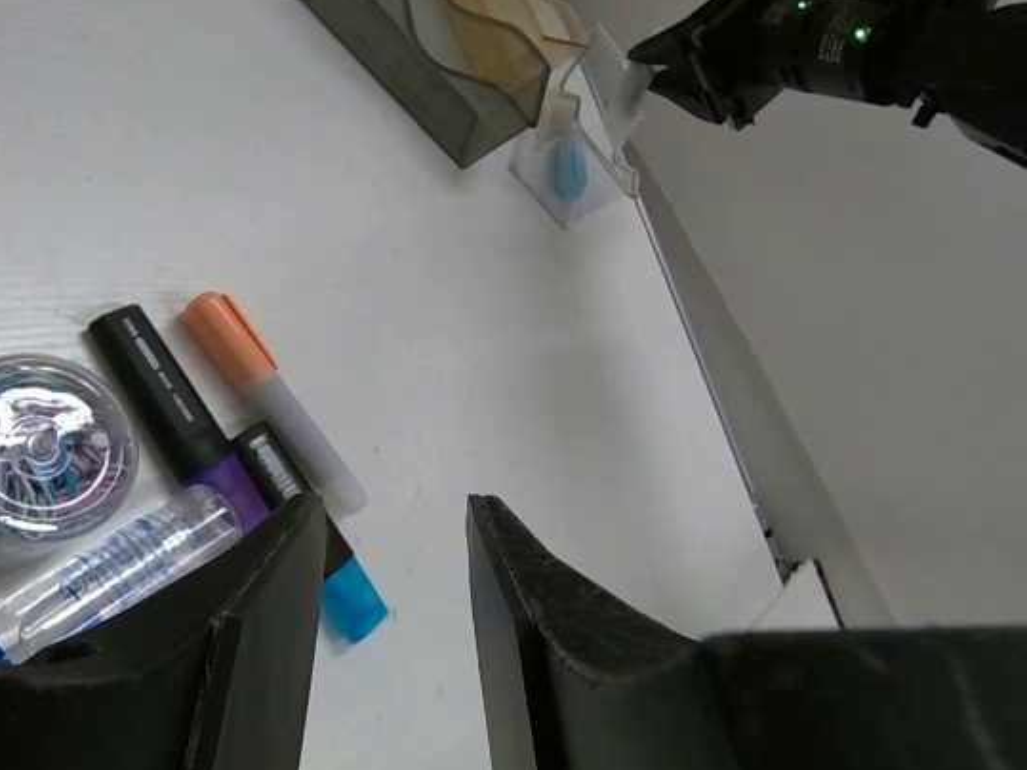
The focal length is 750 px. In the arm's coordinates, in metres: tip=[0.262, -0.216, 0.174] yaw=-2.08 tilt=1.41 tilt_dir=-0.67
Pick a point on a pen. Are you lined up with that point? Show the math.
Pen: at (216, 321)
Going straight down, the gripper lands at: (84, 630)
Error right in the picture ≈ 0.026 m
Error up in the picture ≈ 0.132 m
Picture right, in the arm's axes = (cos(yaw), sin(yaw)) = (cos(-2.08), sin(-2.08)) = (-0.487, -0.873)
Picture up, in the arm's axes = (-sin(yaw), cos(yaw)) = (0.873, -0.487)
Move = error right * picture right + error up * picture up = 0.026 * (-0.487, -0.873) + 0.132 * (0.873, -0.487) = (0.103, -0.087) m
Target = tip + move = (0.262, -0.216) + (0.103, -0.087) = (0.365, -0.303) m
Distance to move = sqrt(0.103^2 + (-0.087)^2) = 0.135 m
Lined up (within 0.02 m)? 0.135 >= 0.02, so no
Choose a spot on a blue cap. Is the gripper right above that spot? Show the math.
Blue cap: at (355, 607)
Going straight down, the gripper lands at: (84, 630)
Error right in the picture ≈ 0.109 m
Error up in the picture ≈ 0.022 m
Picture right, in the arm's axes = (cos(yaw), sin(yaw)) = (cos(-2.08), sin(-2.08)) = (-0.487, -0.873)
Picture up, in the arm's axes = (-sin(yaw), cos(yaw)) = (0.873, -0.487)
Move = error right * picture right + error up * picture up = 0.109 * (-0.487, -0.873) + 0.022 * (0.873, -0.487) = (-0.034, -0.106) m
Target = tip + move = (0.262, -0.216) + (-0.034, -0.106) = (0.228, -0.322) m
Distance to move = sqrt((-0.034)^2 + (-0.106)^2) = 0.111 m
Lined up (within 0.02 m)? 0.111 >= 0.02, so no
